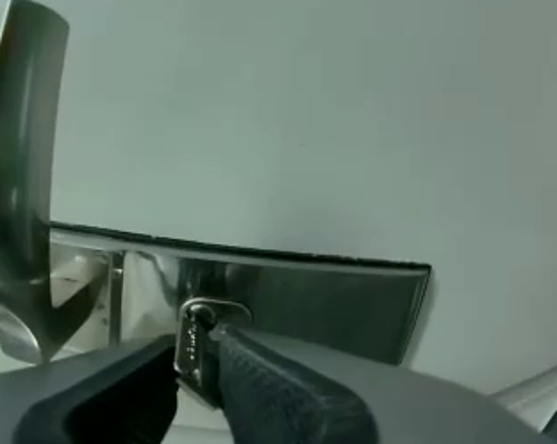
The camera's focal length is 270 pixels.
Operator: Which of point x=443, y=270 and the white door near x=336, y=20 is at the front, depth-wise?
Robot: The white door near x=336, y=20
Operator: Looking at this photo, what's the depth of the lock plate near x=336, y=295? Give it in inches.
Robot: 6.6 in
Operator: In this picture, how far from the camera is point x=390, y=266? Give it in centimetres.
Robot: 17.9 cm
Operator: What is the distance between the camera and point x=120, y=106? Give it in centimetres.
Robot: 11.8 cm
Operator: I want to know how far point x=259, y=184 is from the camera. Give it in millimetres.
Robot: 147 mm
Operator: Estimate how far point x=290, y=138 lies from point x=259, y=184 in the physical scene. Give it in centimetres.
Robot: 3.0 cm
